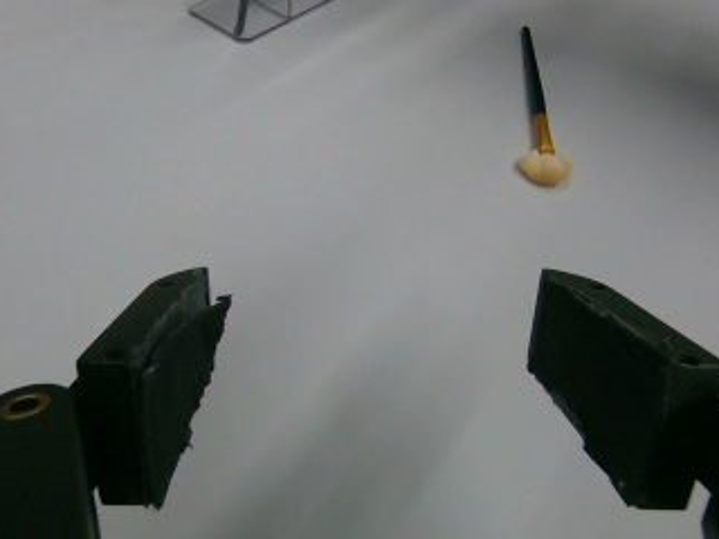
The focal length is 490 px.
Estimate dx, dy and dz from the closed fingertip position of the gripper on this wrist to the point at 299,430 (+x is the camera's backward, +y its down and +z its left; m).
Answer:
(-0.065, 0.052, 0.025)

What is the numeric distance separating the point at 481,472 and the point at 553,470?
0.091 feet

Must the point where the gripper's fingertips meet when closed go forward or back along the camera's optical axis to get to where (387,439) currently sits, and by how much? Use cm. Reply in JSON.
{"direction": "forward", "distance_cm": 6.8}

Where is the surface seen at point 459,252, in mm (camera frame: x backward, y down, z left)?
(-238, -8, -48)

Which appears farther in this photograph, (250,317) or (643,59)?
(643,59)

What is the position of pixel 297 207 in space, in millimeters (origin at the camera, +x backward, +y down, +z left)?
(-240, -30, 31)

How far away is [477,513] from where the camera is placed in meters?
0.171

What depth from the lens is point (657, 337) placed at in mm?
75

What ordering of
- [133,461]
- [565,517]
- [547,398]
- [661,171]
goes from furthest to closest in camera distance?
[661,171] > [547,398] > [565,517] > [133,461]

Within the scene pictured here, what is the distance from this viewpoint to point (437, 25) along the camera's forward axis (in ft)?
1.165

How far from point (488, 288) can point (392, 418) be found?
0.079 m

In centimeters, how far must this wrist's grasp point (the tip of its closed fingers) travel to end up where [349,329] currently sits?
9.4

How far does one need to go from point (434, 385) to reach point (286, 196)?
0.116m

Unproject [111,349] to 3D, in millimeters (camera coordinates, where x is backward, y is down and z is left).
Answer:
(-68, 12, 36)

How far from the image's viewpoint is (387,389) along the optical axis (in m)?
0.193

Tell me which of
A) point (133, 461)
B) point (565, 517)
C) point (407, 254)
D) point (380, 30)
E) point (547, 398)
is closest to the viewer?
point (133, 461)

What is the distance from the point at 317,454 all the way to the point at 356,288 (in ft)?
0.242

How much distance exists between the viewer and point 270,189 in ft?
0.800

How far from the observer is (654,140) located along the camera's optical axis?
1.016ft

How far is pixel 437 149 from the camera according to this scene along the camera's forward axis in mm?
278

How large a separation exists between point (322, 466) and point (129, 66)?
256 millimetres

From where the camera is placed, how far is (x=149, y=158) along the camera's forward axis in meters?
0.245

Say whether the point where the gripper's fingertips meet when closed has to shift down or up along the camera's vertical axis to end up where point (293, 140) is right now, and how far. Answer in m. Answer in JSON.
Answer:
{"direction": "up", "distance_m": 0.079}

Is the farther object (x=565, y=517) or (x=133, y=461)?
(x=565, y=517)

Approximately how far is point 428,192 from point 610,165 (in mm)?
115

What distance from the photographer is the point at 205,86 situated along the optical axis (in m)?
0.284
